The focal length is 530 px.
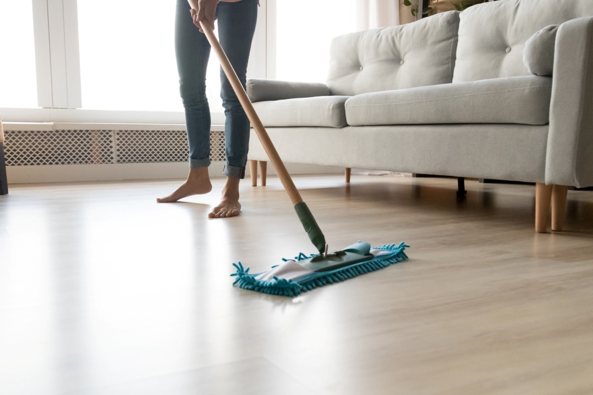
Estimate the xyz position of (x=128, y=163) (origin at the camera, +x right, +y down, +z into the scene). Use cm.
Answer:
(-106, -22, 329)

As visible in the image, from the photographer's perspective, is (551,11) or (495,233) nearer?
(495,233)

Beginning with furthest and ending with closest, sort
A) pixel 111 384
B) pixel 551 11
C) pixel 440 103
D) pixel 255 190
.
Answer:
1. pixel 255 190
2. pixel 551 11
3. pixel 440 103
4. pixel 111 384

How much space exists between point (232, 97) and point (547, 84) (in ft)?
3.06

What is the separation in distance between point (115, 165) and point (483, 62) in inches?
85.5

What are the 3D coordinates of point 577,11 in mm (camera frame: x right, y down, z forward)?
(1046, -695, 2042)

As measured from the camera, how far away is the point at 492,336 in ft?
2.28

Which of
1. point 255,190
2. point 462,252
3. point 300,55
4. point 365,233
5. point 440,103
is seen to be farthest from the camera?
point 300,55

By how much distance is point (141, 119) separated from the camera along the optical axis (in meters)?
3.41

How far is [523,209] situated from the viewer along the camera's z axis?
1974 mm

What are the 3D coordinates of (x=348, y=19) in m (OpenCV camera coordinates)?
(0.38, -1.34, 4.01)

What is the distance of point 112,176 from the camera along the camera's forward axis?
10.6 feet

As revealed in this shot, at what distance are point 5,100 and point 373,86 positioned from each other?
2.11m

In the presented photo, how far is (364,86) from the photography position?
2.81 meters

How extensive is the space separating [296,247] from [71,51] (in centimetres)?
253

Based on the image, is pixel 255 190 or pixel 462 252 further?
pixel 255 190

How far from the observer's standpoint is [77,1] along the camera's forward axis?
3.13 m

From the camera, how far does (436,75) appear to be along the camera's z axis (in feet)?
8.21

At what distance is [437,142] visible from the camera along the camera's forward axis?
5.84 ft

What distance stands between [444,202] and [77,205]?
1435mm

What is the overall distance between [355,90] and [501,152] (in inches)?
54.5

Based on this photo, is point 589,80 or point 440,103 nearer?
point 589,80

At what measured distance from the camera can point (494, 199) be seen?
2307mm
